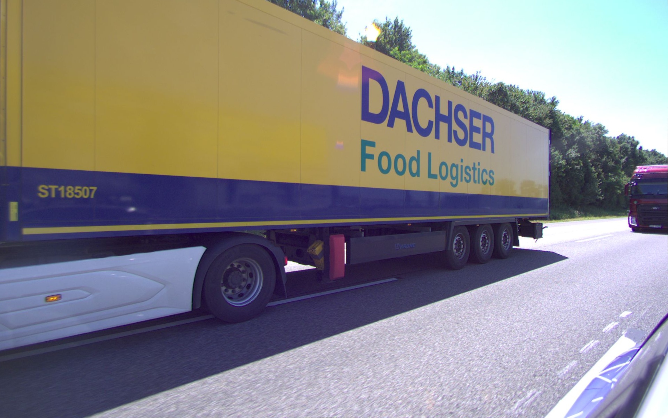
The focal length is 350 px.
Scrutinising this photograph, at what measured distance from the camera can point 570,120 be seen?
52982mm

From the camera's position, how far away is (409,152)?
21.2ft

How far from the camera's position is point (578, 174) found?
47.7 m

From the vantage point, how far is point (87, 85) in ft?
11.2

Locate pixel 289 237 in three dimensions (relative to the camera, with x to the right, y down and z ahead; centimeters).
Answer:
(-84, 65, 719)

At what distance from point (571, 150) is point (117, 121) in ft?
192

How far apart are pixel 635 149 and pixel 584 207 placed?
135 feet

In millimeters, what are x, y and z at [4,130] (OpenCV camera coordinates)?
(-2731, -600, 2902)

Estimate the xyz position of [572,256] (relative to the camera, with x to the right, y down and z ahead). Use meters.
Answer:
(7.00, 1.44, 9.97)

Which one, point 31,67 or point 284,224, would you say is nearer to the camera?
point 31,67

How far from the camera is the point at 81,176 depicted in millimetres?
3267

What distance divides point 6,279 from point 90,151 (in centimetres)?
130

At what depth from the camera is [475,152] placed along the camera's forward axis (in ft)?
26.9

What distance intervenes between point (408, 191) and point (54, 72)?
17.3ft

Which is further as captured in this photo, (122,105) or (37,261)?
(122,105)

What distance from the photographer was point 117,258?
343 centimetres

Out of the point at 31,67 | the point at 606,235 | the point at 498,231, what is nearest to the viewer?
the point at 31,67

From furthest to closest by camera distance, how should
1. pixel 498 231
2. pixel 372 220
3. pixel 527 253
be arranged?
pixel 527 253 → pixel 498 231 → pixel 372 220

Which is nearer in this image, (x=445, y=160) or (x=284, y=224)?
(x=284, y=224)

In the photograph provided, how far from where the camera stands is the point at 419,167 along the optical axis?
22.0ft

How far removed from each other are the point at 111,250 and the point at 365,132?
390cm

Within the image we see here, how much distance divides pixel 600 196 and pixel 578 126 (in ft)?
35.6

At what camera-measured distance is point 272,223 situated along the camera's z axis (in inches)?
177
